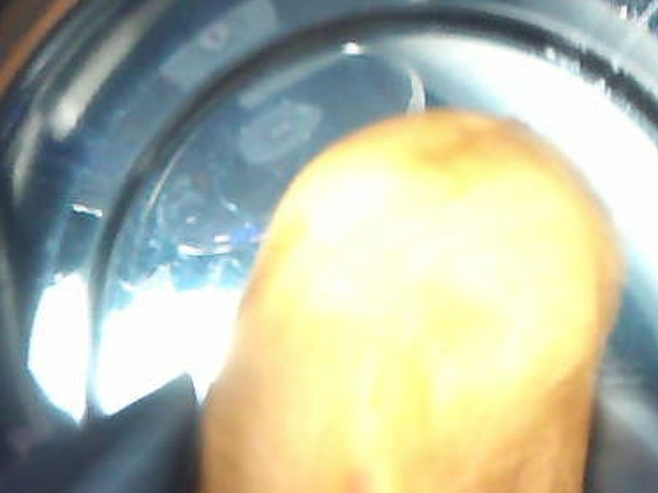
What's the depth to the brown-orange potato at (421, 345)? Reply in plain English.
The depth is 0.096 m.

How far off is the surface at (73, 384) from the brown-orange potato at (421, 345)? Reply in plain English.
My estimate is 0.106 m.

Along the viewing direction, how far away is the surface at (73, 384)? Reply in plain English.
I'd say 0.178 m.

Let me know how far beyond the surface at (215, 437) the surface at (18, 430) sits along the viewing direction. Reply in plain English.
Around 0.062 m, I think.

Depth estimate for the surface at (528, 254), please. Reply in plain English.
Looks like 0.099 m.

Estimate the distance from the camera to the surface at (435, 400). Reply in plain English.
0.095 m, roughly.

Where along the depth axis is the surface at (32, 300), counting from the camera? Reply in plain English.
The camera is 0.172 m from the surface at (32, 300).

